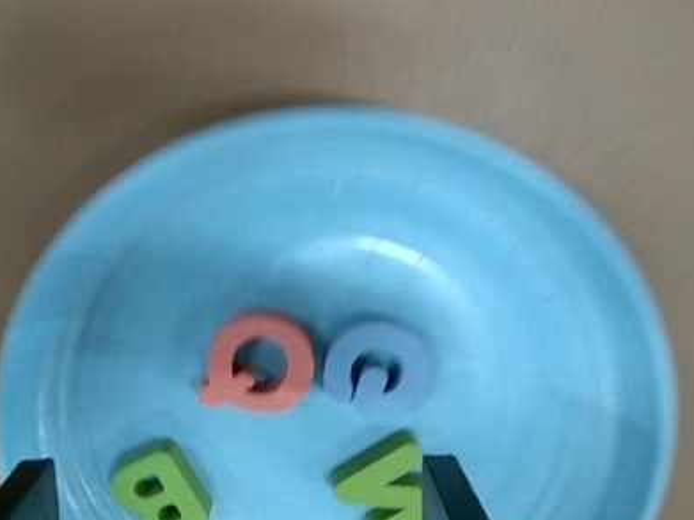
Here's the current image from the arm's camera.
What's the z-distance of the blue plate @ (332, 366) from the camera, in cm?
approx. 21.6cm
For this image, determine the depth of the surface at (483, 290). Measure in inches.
approx. 8.4in
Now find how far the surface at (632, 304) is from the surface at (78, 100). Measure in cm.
approx. 17.1cm
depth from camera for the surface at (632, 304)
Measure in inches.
approx. 8.0in
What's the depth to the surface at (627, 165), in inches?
approx. 8.5in
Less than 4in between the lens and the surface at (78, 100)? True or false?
false
